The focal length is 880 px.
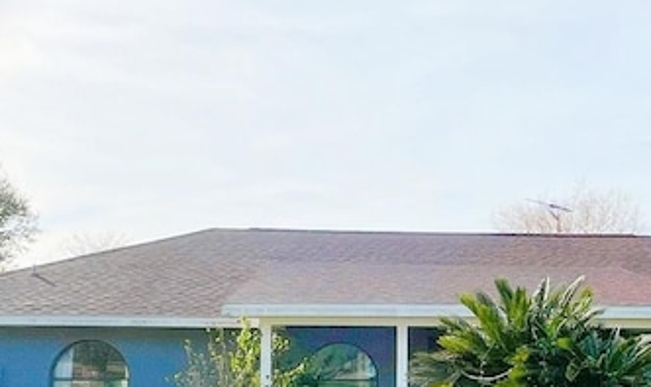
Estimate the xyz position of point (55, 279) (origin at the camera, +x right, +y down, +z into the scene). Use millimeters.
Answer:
(-4410, 1437, 14847)

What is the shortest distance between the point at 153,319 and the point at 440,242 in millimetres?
6928

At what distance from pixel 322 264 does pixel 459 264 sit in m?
2.77

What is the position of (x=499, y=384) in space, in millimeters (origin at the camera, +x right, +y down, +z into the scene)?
(1281, 1404, 6349)

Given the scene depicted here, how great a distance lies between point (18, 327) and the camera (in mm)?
13715

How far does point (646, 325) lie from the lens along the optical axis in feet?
37.8

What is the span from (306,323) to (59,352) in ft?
14.7

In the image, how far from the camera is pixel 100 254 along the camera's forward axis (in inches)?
659

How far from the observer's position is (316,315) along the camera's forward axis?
11193 mm

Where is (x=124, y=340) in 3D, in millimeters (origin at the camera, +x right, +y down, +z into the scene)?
(-3067, 2266, 13689)

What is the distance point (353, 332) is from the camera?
14260 millimetres

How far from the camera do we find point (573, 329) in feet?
21.4

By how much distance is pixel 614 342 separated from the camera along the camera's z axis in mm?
6374

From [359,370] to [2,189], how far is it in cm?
2070

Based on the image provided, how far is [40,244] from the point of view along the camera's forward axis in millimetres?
32911

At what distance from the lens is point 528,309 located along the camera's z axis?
6698 millimetres
